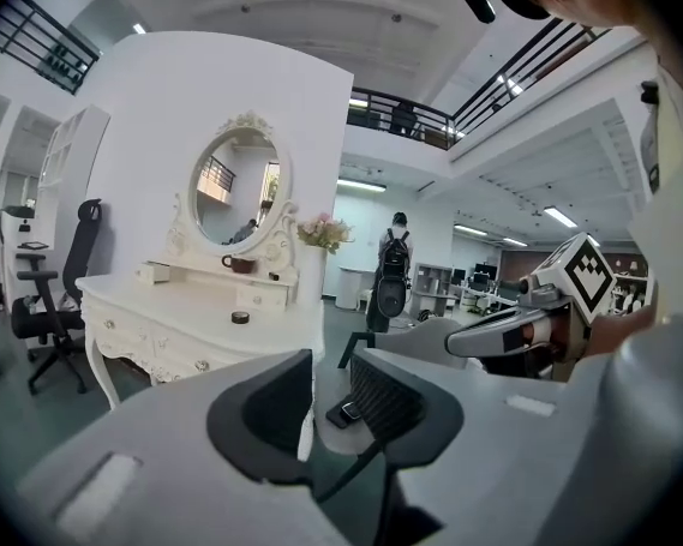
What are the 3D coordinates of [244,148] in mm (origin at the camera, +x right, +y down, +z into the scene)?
(-481, -625, 713)

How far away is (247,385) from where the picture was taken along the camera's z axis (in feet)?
0.209

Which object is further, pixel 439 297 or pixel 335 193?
pixel 439 297

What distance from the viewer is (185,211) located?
0.658 m

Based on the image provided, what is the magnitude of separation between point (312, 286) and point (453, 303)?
4174 millimetres

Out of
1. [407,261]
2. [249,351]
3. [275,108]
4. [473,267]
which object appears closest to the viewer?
[249,351]

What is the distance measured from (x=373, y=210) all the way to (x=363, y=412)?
3779 mm

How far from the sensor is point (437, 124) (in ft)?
8.257

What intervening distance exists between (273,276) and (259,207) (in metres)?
0.373

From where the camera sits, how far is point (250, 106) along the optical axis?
636 millimetres

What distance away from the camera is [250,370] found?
7.7 centimetres

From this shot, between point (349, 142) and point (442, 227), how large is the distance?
2803 mm

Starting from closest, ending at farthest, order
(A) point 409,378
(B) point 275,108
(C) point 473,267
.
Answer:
(A) point 409,378 < (B) point 275,108 < (C) point 473,267

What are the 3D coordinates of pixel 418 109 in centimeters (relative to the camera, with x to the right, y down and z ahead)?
(146.2, -294.4, 246.3)

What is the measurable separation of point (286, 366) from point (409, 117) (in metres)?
3.850

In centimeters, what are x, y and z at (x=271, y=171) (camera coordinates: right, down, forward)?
(-32.1, -47.7, 73.3)

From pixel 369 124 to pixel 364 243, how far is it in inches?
84.30

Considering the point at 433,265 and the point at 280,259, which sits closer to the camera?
the point at 280,259

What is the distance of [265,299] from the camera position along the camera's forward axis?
0.556 meters

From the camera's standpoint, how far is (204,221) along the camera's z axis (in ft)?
2.433

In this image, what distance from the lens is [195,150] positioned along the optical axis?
62.4 cm

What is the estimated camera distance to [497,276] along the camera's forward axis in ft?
15.656

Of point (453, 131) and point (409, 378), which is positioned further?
point (453, 131)
